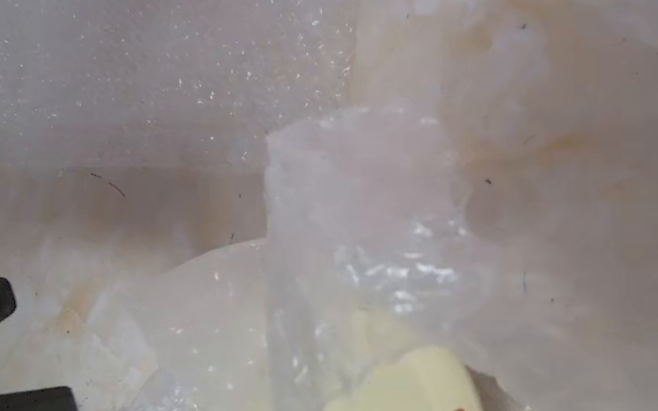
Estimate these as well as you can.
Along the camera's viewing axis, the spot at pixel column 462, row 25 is 0.22 m out.
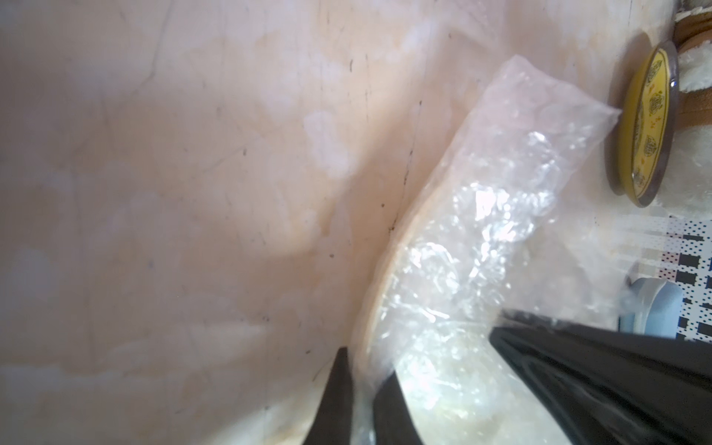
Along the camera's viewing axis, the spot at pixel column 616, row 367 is 0.08 m out.
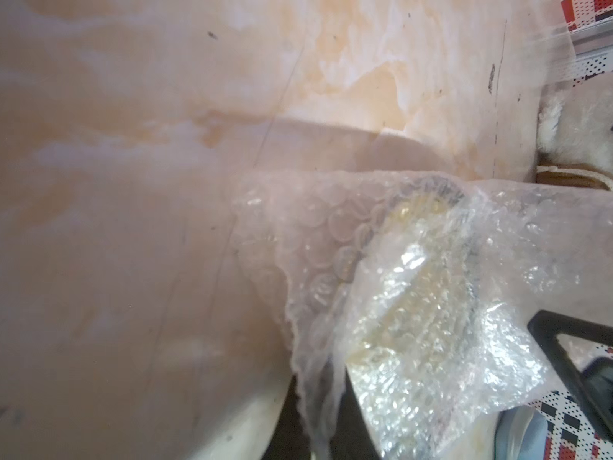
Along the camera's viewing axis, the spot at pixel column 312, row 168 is 0.10 m out.
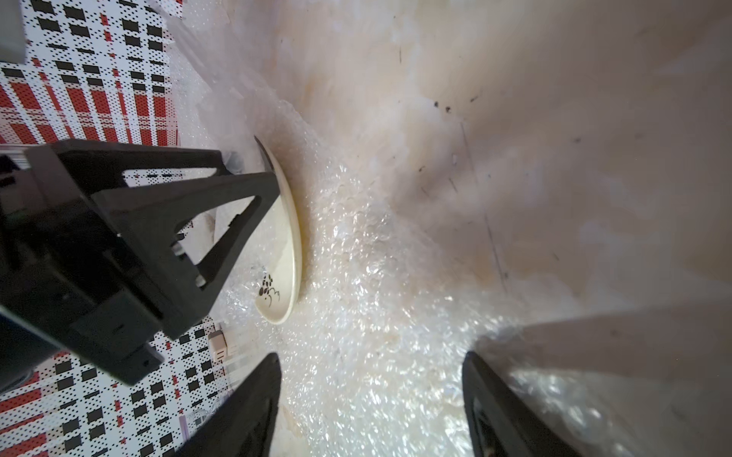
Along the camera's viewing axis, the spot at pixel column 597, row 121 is 0.06 m out.
